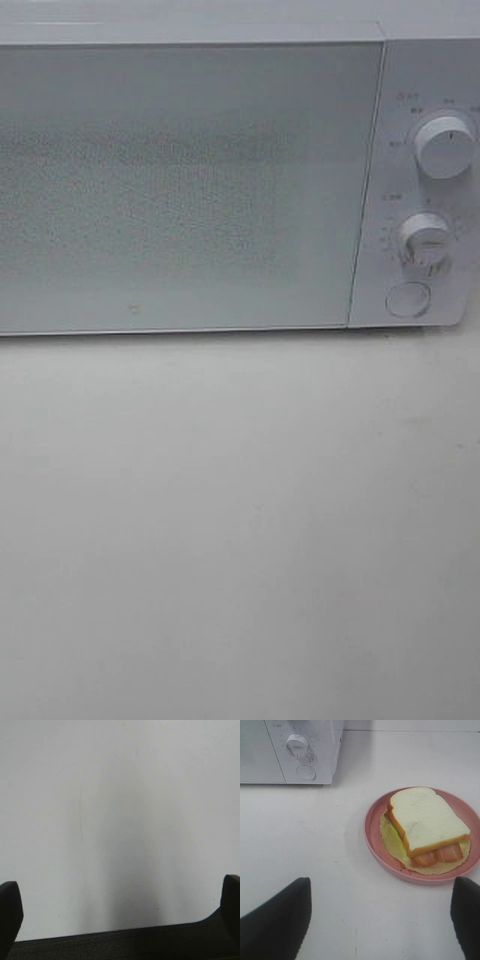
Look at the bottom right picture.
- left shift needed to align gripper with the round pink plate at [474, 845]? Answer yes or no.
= No
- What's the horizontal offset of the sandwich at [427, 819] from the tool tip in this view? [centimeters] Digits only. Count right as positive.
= +8.1
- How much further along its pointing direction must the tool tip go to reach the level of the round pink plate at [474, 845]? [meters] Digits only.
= 0.283
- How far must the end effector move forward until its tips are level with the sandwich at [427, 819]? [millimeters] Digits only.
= 292
